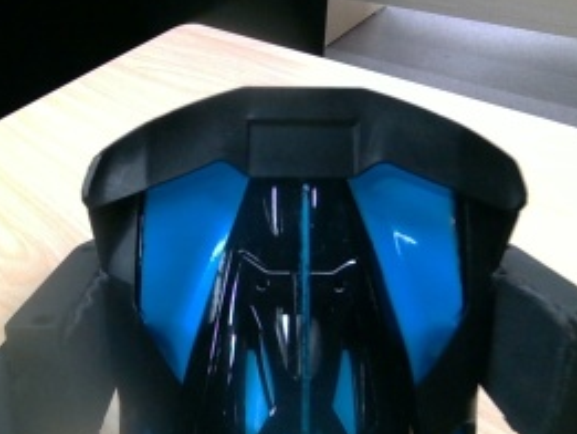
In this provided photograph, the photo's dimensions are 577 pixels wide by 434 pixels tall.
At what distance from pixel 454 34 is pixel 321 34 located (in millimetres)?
697

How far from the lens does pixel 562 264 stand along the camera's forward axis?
297 millimetres

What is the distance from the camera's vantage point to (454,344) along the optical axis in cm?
7.4

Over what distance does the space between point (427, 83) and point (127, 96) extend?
136.2cm

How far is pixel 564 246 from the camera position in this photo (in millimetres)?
307

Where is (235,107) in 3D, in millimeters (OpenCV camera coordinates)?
(-8, -16, 70)

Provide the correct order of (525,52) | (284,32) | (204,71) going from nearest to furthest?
(204,71)
(284,32)
(525,52)

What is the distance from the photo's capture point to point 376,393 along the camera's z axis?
7.4 cm

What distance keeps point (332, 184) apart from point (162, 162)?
2.5 cm

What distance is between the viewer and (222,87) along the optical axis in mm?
484

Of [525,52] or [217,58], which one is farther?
[525,52]

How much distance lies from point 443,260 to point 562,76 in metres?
1.80

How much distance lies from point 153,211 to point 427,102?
1.304 feet

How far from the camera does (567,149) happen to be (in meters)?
0.37

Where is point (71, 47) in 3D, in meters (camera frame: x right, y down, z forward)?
(-0.407, -0.318, 0.876)

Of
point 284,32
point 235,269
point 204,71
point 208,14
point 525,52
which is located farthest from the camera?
point 525,52

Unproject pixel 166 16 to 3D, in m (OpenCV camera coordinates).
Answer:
(-0.259, -0.424, 1.011)

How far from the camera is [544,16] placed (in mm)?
1480

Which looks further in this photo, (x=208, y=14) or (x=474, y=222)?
(x=208, y=14)

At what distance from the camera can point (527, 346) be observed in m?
0.07

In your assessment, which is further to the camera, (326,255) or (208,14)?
(208,14)

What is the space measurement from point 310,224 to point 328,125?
14 millimetres

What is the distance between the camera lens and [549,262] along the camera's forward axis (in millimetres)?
299
